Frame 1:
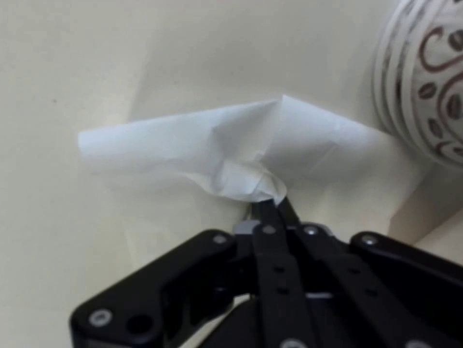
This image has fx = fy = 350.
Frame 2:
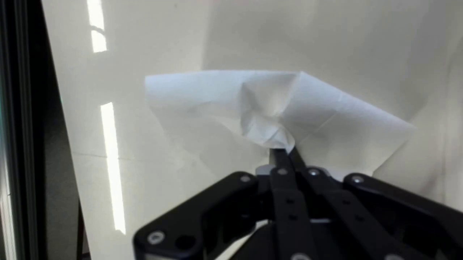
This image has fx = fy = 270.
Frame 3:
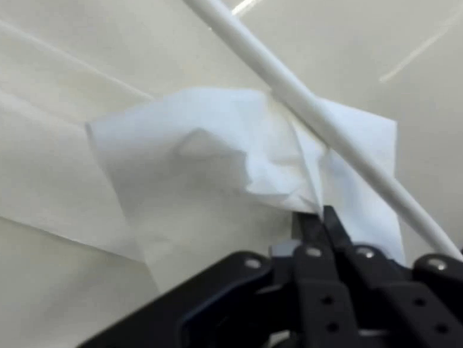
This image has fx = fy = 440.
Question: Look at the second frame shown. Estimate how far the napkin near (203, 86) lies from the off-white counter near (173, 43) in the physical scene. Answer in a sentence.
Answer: My estimate is 31 mm.

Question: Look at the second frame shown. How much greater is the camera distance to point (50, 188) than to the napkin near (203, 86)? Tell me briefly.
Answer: Looks like 185 mm.

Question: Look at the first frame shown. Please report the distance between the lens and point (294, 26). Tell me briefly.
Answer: Maybe 144 mm.

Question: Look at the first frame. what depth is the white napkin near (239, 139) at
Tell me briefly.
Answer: 156 mm, roughly.

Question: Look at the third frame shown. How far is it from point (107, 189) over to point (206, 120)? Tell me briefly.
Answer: Straight line: 88 mm.

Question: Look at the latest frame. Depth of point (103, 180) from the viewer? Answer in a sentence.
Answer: Its depth is about 216 mm.

